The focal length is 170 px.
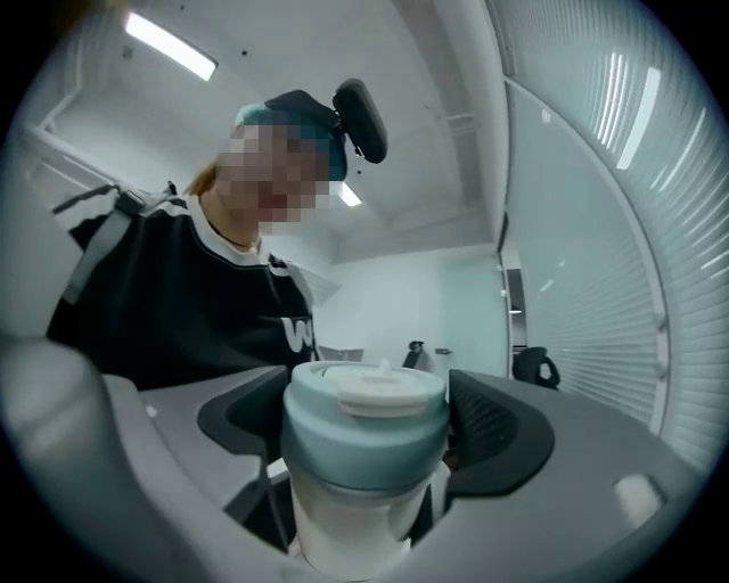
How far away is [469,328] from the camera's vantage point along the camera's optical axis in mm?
1955

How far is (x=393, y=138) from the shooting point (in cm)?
171.7

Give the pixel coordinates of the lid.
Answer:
(361, 438)

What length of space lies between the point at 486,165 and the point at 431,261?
4.788 ft

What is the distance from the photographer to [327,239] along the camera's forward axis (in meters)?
3.558

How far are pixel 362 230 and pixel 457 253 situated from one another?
1953mm

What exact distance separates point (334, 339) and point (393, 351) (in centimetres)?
120.9

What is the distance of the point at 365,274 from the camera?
10.267ft

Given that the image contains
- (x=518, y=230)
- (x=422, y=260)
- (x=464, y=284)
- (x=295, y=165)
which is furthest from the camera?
(x=422, y=260)

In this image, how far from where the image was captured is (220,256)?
0.600 feet

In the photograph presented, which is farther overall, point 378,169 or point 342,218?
point 342,218

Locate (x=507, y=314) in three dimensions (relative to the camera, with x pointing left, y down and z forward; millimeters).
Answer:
(-1686, 302, 1736)

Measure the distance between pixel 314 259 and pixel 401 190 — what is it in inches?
80.89

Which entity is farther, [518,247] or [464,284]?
[464,284]

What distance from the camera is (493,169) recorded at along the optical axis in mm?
1232

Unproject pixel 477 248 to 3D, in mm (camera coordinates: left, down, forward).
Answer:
(-1533, -571, 2129)

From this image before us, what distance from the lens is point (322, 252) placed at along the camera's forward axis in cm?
350.2

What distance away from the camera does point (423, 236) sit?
2.677m
